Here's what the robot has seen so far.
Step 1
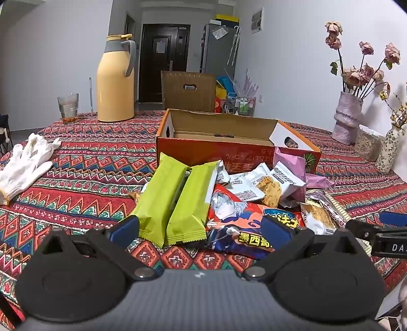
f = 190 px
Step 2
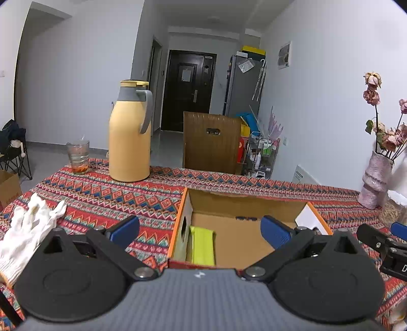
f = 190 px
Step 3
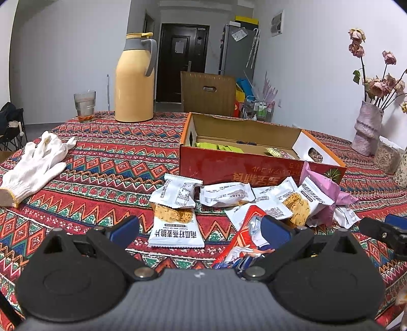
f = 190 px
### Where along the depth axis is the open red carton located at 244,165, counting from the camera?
Depth: 29.4 cm.

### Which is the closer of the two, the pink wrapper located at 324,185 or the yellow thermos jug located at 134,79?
the pink wrapper

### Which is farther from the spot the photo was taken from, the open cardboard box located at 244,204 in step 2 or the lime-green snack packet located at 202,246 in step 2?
That would be the open cardboard box.

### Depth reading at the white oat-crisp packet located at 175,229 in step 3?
Depth: 21.3 cm.

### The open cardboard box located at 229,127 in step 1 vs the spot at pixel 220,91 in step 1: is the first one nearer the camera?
yes

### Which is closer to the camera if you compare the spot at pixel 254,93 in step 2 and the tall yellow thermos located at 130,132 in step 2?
Should be the tall yellow thermos located at 130,132 in step 2.

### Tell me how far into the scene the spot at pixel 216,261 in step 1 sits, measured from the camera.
Around 19.1 cm.

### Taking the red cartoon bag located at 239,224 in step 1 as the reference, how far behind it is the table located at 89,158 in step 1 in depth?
About 15.8 cm.

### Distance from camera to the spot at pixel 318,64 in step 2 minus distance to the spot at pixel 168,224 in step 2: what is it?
Around 79.2 cm deeper.

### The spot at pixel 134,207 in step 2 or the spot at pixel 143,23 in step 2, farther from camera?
The spot at pixel 143,23 in step 2, I'd say.

